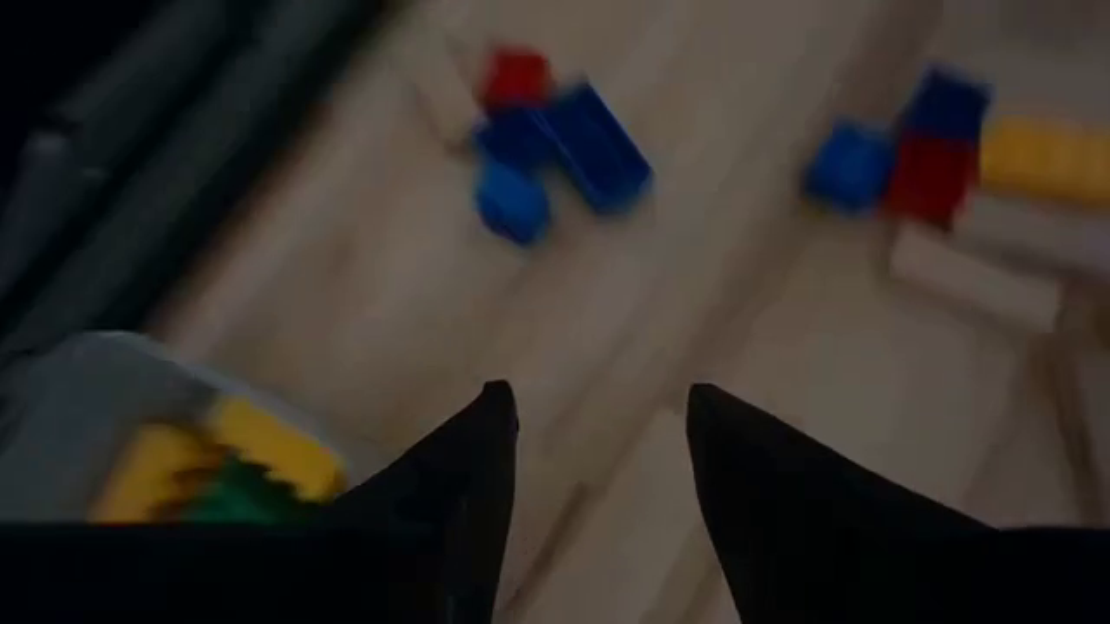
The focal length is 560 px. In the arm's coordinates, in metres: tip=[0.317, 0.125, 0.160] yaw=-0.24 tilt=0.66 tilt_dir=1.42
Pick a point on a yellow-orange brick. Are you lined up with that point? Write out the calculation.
Yellow-orange brick: pixel (1043, 156)
Where the gripper would land if it went straight down: (607, 460)
Offset right in the picture ≈ 0.209 m
Offset up in the picture ≈ 0.135 m
Picture right, in the arm's axes = (cos(yaw), sin(yaw)) = (cos(-0.24), sin(-0.24)) = (0.971, -0.238)
Picture up, in the arm's axes = (-sin(yaw), cos(yaw)) = (0.238, 0.971)
Move = offset right × picture right + offset up × picture up = 0.209 × (0.971, -0.238) + 0.135 × (0.238, 0.971) = (0.235, 0.081) m
New position = tip + move = (0.317, 0.125) + (0.235, 0.081) = (0.552, 0.206) m
Length of the move = √(0.235² + 0.081²) = 0.249 m
Lined up (within 0.02 m)? 0.249 ≥ 0.02, so no
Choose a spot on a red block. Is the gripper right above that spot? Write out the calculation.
Red block: pixel (933, 175)
Where the gripper would land if it went straight down: (607, 460)
Offset right in the picture ≈ 0.157 m
Offset up in the picture ≈ 0.126 m
Picture right, in the arm's axes = (cos(yaw), sin(yaw)) = (cos(-0.24), sin(-0.24)) = (0.971, -0.238)
Picture up, in the arm's axes = (-sin(yaw), cos(yaw)) = (0.238, 0.971)
Move = offset right × picture right + offset up × picture up = 0.157 × (0.971, -0.238) + 0.126 × (0.238, 0.971) = (0.182, 0.085) m
New position = tip + move = (0.317, 0.125) + (0.182, 0.085) = (0.499, 0.210) m
Length of the move = √(0.182² + 0.085²) = 0.201 m
Lined up (within 0.02 m)? 0.201 ≥ 0.02, so no
